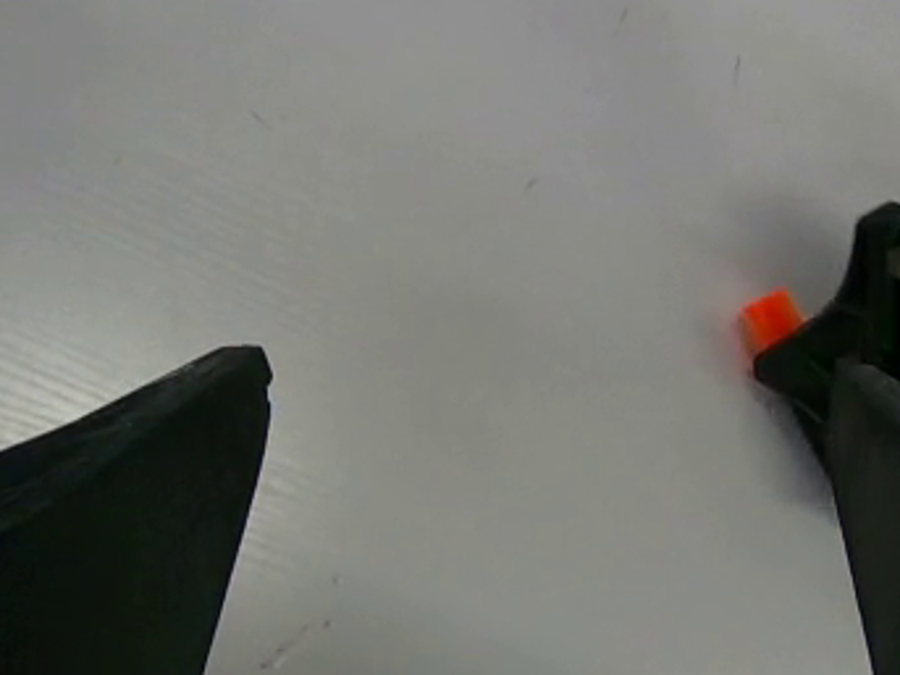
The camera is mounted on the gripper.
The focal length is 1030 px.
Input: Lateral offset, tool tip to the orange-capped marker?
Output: right: 88mm
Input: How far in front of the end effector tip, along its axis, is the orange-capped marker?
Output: approximately 189mm
